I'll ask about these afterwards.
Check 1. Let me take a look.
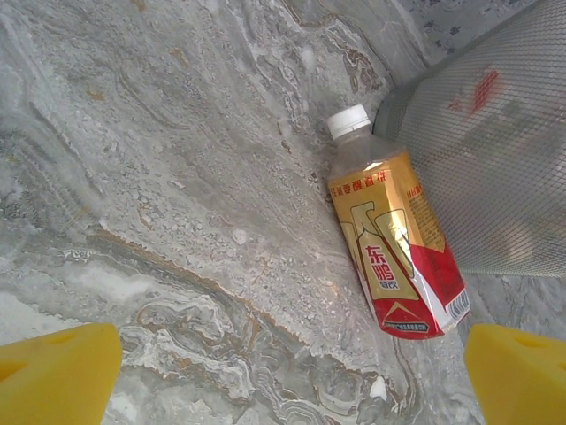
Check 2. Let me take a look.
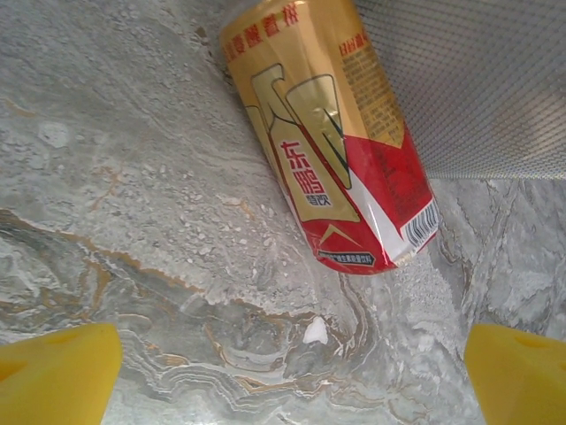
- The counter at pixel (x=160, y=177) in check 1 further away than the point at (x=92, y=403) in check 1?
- yes
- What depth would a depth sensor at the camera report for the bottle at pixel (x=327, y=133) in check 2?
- 154 mm
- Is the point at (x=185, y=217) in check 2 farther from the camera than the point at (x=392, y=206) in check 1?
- no
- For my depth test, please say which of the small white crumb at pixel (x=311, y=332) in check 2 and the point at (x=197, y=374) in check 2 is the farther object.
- the small white crumb at pixel (x=311, y=332) in check 2
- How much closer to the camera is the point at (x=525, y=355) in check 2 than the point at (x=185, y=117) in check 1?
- 156 mm
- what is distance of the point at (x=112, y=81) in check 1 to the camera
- 203 mm
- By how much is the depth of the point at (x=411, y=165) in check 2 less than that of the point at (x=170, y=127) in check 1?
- 46 mm
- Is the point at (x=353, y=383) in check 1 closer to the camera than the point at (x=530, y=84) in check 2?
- no
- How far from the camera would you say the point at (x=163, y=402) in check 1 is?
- 192 mm
